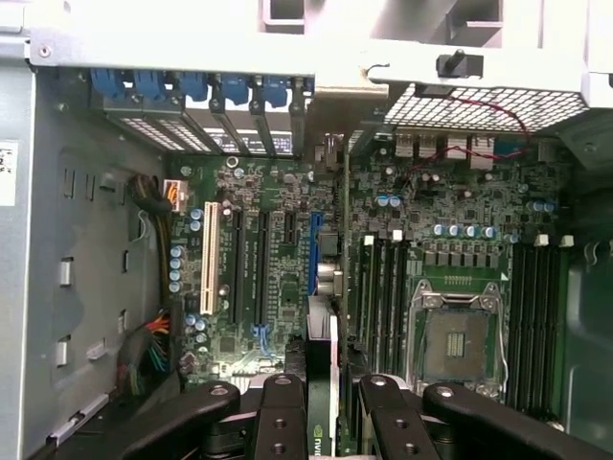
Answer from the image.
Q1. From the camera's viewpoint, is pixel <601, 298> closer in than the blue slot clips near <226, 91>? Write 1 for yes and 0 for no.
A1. 0

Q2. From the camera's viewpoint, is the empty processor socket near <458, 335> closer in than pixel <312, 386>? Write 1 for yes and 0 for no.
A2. 0

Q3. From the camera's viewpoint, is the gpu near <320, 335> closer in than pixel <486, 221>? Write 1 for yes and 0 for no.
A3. 1

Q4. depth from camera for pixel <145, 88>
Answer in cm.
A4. It's roughly 17.9 cm from the lens.

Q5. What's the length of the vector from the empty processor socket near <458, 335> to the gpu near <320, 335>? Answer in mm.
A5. 206 mm

